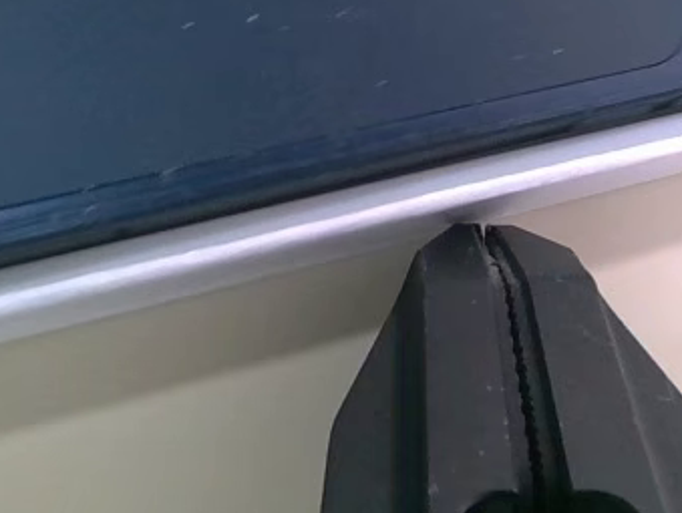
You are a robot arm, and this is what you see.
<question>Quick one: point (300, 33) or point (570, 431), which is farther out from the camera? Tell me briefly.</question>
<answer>Point (300, 33) sits farther back.</answer>
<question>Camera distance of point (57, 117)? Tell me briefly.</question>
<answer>Somewhere near 79 millimeters.</answer>
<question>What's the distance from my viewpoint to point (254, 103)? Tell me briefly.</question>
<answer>81 millimeters or so.</answer>
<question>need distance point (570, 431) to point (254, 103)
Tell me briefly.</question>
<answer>Straight line: 44 millimeters.</answer>
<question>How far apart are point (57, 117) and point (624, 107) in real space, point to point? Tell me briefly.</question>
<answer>Around 61 millimeters, point to point.</answer>
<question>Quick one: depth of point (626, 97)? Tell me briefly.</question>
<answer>Approximately 86 millimeters.</answer>
